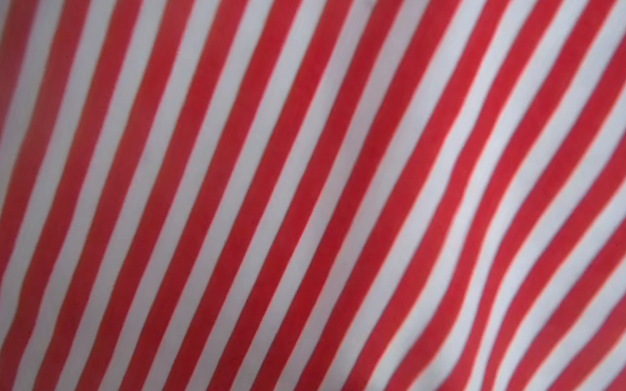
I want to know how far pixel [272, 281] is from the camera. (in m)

Approximately 0.091 m

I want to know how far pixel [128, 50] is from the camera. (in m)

Approximately 0.084 m

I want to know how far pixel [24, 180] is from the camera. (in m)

Approximately 0.089 m

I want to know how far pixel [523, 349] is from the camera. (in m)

Approximately 0.092 m

